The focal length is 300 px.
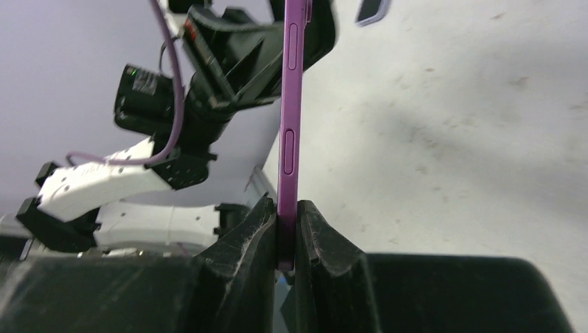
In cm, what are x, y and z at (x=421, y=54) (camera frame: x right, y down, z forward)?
(18.7, -16.0, 42.9)

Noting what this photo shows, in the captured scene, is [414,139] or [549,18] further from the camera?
[414,139]

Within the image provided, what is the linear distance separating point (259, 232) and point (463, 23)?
418 mm

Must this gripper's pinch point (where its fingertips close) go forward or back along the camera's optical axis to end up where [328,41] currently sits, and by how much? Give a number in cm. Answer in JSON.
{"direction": "forward", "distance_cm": 4.8}

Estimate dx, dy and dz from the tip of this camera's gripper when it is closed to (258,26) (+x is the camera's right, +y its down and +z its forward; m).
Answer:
(-0.023, -0.127, 0.085)

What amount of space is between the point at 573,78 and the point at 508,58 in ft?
0.22

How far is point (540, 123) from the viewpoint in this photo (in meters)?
0.28

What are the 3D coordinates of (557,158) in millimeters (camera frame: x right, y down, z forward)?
(233, -7, 261)

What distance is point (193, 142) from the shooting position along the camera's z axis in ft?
1.20

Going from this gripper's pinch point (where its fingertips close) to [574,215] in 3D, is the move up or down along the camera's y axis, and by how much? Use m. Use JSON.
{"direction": "down", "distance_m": 0.022}

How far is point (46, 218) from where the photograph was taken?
0.41m

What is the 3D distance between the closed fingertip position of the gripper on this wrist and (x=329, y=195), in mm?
396

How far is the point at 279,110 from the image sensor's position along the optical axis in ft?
2.71

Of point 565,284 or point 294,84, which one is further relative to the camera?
point 565,284

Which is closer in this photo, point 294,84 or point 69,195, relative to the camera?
point 294,84

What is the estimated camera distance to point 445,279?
0.03 metres

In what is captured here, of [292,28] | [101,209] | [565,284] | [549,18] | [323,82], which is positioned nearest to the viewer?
[292,28]

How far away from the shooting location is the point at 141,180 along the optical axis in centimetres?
39.3

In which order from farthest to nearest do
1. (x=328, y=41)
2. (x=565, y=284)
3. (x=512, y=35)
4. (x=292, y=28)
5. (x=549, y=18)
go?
(x=512, y=35) → (x=549, y=18) → (x=565, y=284) → (x=328, y=41) → (x=292, y=28)

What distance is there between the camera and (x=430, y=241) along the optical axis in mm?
345

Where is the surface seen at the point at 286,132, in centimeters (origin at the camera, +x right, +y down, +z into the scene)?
(-0.2, -1.3, 12.0)

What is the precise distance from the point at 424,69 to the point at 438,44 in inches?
1.41

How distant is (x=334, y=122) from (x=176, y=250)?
1.238ft

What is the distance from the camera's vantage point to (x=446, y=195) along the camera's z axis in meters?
0.34

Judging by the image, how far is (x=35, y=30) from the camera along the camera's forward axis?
582 mm

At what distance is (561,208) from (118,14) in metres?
0.78

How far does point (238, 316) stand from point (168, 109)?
1.004ft
